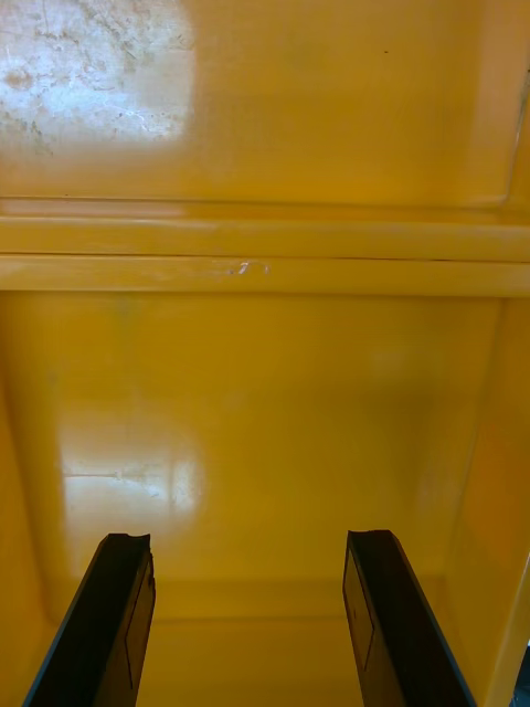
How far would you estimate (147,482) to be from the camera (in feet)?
0.942

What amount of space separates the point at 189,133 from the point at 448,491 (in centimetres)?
27.9

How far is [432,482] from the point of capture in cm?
29.5

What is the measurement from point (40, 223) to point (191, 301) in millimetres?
94

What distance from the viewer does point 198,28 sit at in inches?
8.08

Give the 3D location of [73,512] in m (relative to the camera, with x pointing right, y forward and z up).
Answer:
(-0.123, 0.294, -0.115)

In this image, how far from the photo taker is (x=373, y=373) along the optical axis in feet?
0.874

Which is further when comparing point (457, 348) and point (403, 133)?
point (457, 348)

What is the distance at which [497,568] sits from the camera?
26.3 centimetres

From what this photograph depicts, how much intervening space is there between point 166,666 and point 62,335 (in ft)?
0.798

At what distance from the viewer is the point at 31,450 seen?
0.277 meters

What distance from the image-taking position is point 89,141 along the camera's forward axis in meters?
0.220

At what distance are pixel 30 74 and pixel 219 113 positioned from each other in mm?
93

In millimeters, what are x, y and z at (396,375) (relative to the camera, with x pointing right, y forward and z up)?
(88, 267, -20)

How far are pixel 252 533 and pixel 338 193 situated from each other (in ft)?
0.754

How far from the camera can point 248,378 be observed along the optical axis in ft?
0.868

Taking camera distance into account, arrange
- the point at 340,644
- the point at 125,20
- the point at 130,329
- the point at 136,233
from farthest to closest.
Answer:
1. the point at 340,644
2. the point at 130,329
3. the point at 125,20
4. the point at 136,233

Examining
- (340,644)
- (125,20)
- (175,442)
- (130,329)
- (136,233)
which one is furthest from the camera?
(340,644)

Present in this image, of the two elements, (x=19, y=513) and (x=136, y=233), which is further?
(x=19, y=513)

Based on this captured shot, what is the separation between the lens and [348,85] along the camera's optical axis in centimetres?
21.5

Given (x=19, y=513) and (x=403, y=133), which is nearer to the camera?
(x=403, y=133)

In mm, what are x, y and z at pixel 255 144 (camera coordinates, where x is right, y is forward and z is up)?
(1, 223, 102)

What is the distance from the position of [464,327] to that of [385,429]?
0.260ft
